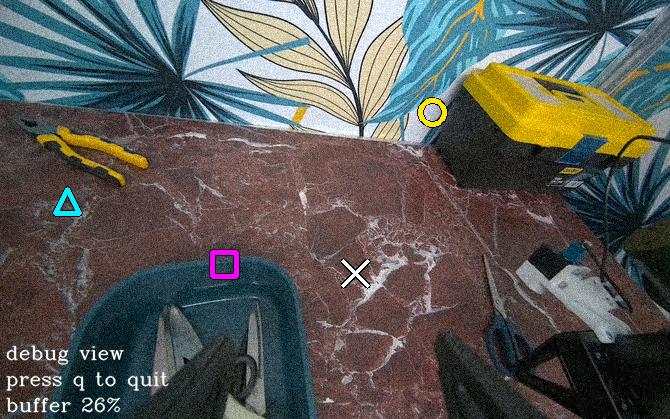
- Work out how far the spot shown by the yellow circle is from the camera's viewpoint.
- 0.541 metres
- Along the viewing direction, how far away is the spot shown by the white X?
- 0.326 metres
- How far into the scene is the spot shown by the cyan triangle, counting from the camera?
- 0.287 metres
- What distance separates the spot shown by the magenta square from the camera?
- 0.226 metres
